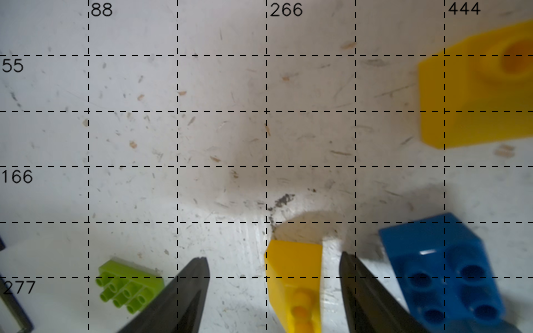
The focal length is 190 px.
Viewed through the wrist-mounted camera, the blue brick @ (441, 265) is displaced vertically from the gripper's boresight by 2.1 centimetres up.
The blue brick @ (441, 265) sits 7.4 centimetres from the camera.
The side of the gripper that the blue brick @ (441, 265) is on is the right.
